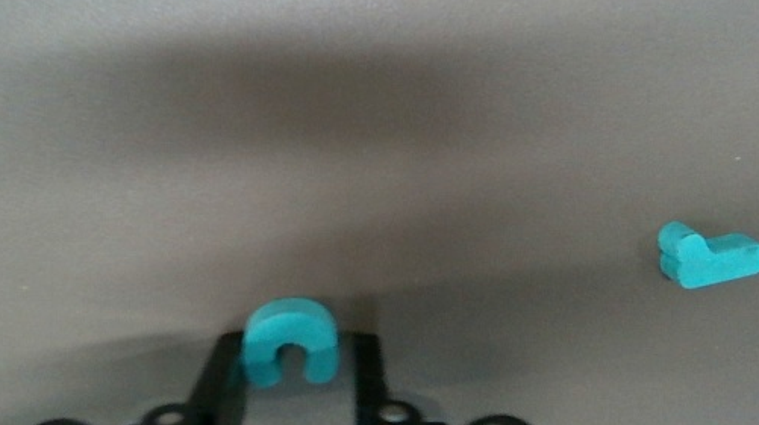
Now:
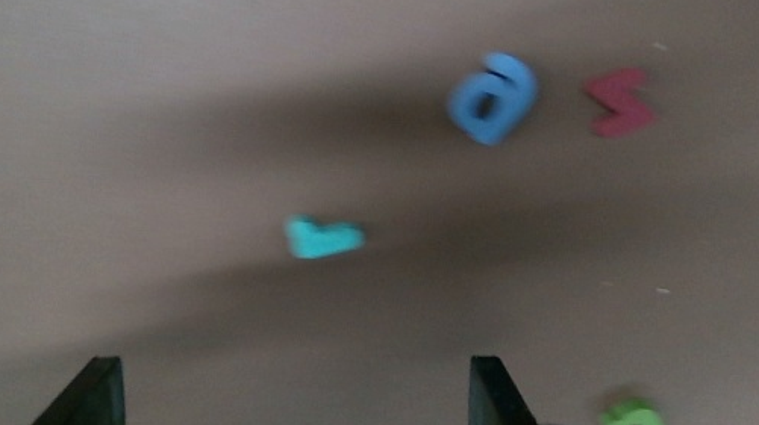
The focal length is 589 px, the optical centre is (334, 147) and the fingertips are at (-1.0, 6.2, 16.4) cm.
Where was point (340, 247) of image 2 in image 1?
[735, 272]
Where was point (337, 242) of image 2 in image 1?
[732, 265]
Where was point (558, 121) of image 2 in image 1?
out of view
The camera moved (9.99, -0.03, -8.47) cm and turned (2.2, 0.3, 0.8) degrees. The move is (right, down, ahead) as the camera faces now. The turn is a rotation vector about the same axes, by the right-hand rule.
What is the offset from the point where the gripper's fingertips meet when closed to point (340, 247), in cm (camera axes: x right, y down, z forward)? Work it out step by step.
Match in image 1: (735, 272)
Lens distortion: small
Without the rotation = (735, 272) rotated by (-2.2, -0.3, -0.8) degrees = (736, 290)
Disparity in x = 736 - 340 = 396 px
Pixels from centre = 736 - 334 = 402 px
Depth = (focal length * move right - pixels from centre * move ahead) / disparity = (589 * 9.99 - 402 * (-8.47)) / 396 = (5884.11 - (-3404.94)) / 396 = 9289.05 / 396 = 23.5 cm
Right of the camera = (x - centre x) * depth / focal length = (340 - 334) * 23.5 / 589 = 0.2 cm
Down from the camera = (y - centre y) * depth / focal length = (247 - 147) * 23.5 / 589 = 4.0 cm
From the fingertips = (right, down, depth) - fingertips = (0.2, 4.0, 23.5) - (-1.0, 6.2, 16.4) = (1.2, -2.2, 7.1) cm
Would the fingertips close on that exact spot? no
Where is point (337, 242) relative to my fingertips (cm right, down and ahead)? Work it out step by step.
Match in image 1: (732, 265)
Lens distortion: small
Without the rotation = (732, 265) rotated by (-2.2, -0.3, -0.8) degrees = (733, 283)
Disparity in x = 733 - 337 = 396 px
Pixels from centre = 733 - 334 = 399 px
Depth = (focal length * move right - pixels from centre * move ahead) / disparity = (589 * 9.99 - 399 * (-8.47)) / 396 = (5884.11 - (-3379.53)) / 396 = 9263.64 / 396 = 23.4 cm
Right of the camera = (x - centre x) * depth / focal length = (337 - 334) * 23.4 / 589 = 0.1 cm
Down from the camera = (y - centre y) * depth / focal length = (242 - 147) * 23.4 / 589 = 3.8 cm
From the fingertips = (right, down, depth) - fingertips = (0.1, 3.8, 23.4) - (-1.0, 6.2, 16.4) = (1.1, -2.4, 7.0) cm
Would the fingertips close on that exact spot? no
